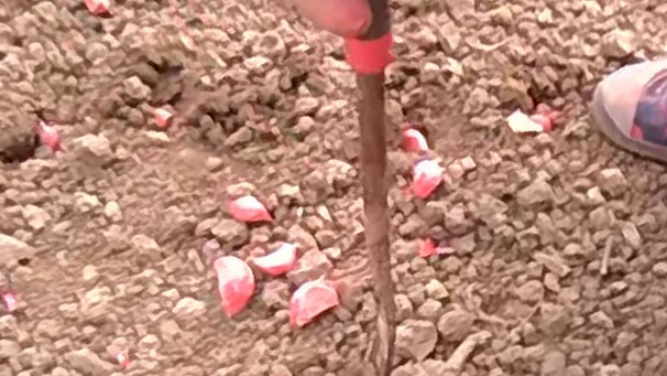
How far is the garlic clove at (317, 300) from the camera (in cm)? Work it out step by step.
Endpoints: (289, 320), (336, 290)
Actual span: about 3.4 cm
Apparent span = sqrt((336 - 289)^2 + (320 - 290)^2) = 56 px
Focal length: about 840 px
Depth = focal length * actual span / apparent span = 840 * 3.4 / 56 = 51.0 cm
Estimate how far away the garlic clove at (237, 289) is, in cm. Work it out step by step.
Endpoints: (225, 256), (237, 314)
Actual span: about 3.8 cm
Apparent span = sqrt((237 - 225)^2 + (314 - 256)^2) = 59 px
Depth = focal length * actual span / apparent span = 840 * 3.8 / 59 = 54.1 cm
